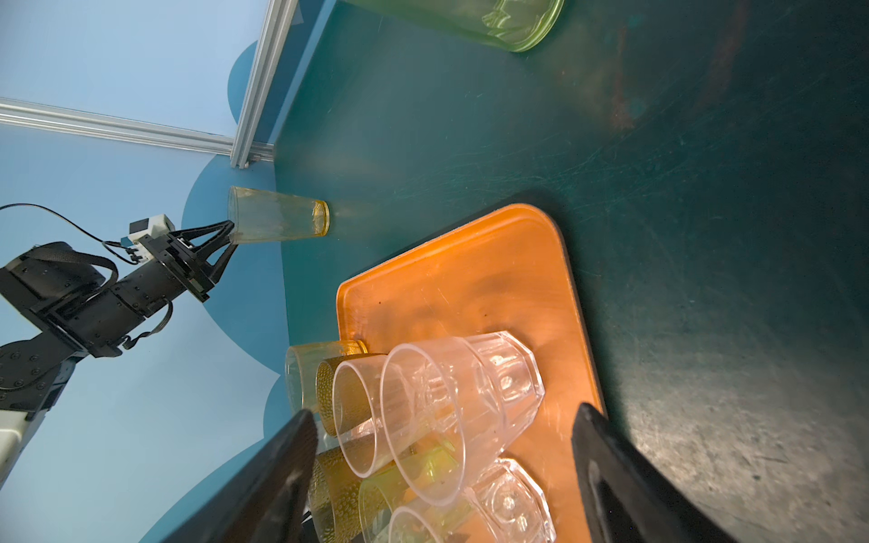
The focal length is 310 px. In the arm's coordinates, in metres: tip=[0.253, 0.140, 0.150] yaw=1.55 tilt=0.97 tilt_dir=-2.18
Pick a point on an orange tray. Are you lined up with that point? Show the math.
Orange tray: at (487, 278)
Spot straight below the gripper: (615, 339)
Error right in the picture: about -0.097 m
Error up in the picture: about 0.030 m
Picture right, in the arm's axes = (cos(yaw), sin(yaw)) = (cos(1.55), sin(1.55)) = (0.021, 1.000)
Picture up, in the arm's axes = (-sin(yaw), cos(yaw)) = (-1.000, 0.021)
Move = error right * picture right + error up * picture up = -0.097 * (0.021, 1.000) + 0.030 * (-1.000, 0.021) = (-0.032, -0.096) m
Target = tip + move = (0.253, 0.140) + (-0.032, -0.096) = (0.221, 0.044) m
Length of the move = sqrt((-0.032)^2 + (-0.096)^2) = 0.101 m
Lined up (within 0.02 m)? 0.101 >= 0.02, so no
